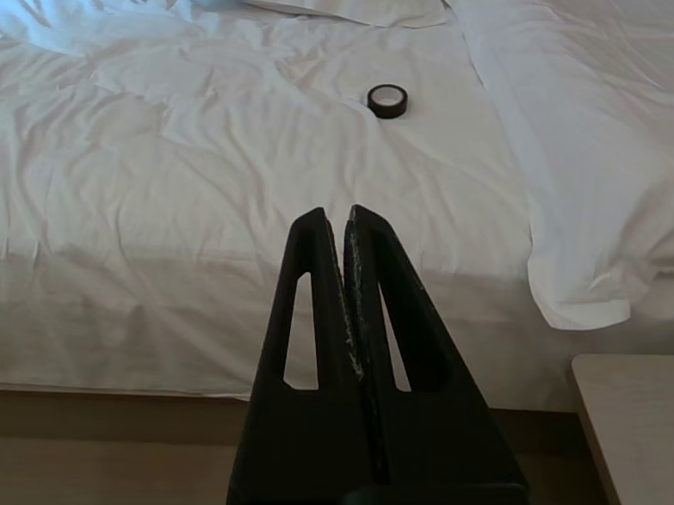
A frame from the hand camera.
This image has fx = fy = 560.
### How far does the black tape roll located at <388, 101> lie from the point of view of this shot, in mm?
779 millimetres

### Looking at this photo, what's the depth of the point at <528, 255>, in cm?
60.8 centimetres

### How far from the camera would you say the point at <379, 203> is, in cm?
63.5 centimetres

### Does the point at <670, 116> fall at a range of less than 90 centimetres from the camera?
yes

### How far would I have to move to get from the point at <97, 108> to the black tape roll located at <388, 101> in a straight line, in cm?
40.3 centimetres

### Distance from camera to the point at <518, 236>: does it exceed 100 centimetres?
no

